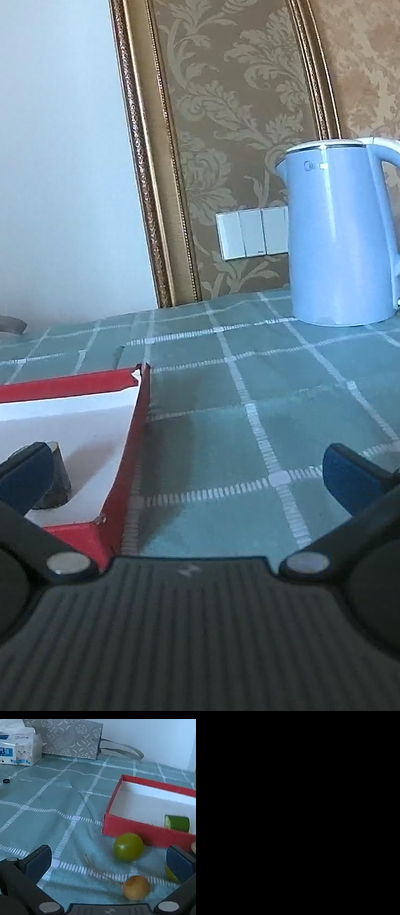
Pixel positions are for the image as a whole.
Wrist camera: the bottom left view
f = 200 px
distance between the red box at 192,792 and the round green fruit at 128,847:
11 in
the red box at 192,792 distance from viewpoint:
17 in
